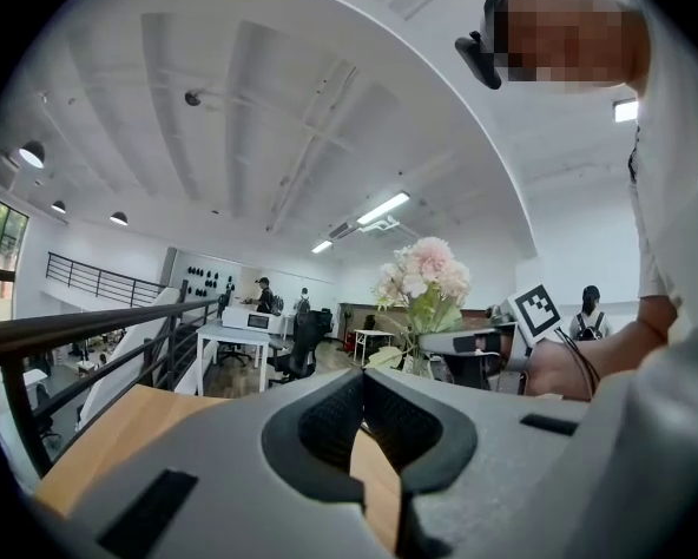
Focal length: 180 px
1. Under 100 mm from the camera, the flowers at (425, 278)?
nope
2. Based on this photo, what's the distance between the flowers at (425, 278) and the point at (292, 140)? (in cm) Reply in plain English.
The point at (292, 140) lies at a distance from the flowers at (425, 278) of about 309.0 cm.
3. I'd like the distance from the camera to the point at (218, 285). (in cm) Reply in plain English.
The estimated depth of the point at (218, 285) from the camera is 573.0 cm.
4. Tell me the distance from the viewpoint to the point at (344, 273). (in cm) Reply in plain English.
From where the picture was taken, the point at (344, 273) is about 623.5 cm away.
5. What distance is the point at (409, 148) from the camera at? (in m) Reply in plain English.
The depth of the point at (409, 148) is 2.019 m.
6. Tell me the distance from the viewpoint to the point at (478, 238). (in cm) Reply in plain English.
The point at (478, 238) is at a depth of 261.7 cm.
